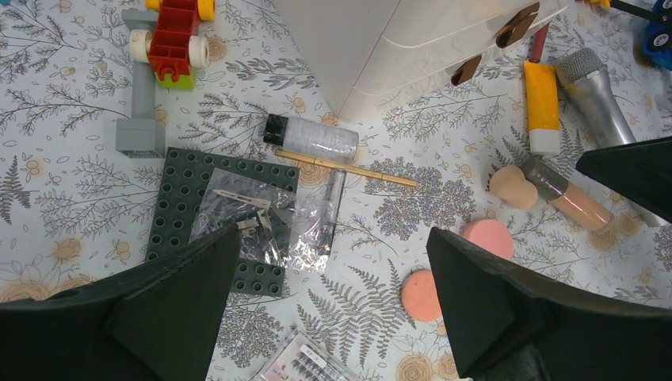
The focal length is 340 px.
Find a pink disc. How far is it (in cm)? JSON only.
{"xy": [486, 232], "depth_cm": 36.6}
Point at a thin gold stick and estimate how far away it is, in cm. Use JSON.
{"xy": [290, 155], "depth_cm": 34.9}
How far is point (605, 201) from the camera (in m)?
0.422
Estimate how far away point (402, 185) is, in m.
0.373
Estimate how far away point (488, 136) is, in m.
0.403
